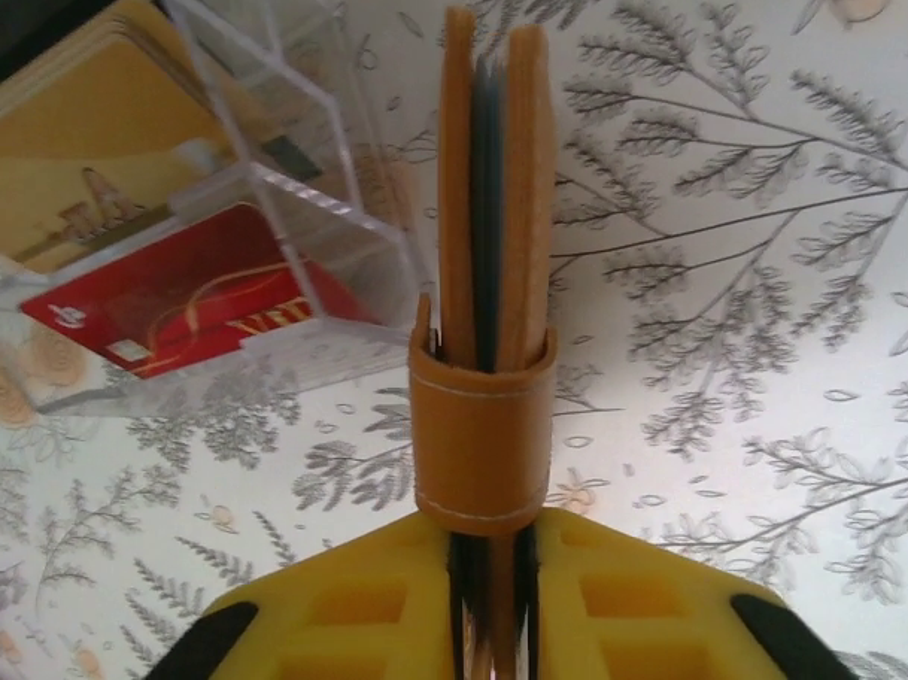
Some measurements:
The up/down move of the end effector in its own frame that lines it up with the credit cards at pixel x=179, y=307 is 1.2 cm up.
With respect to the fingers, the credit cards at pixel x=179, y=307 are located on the left.
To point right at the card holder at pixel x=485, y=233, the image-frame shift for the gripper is up.
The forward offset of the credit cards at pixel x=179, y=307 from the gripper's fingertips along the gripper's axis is 6.2 cm.
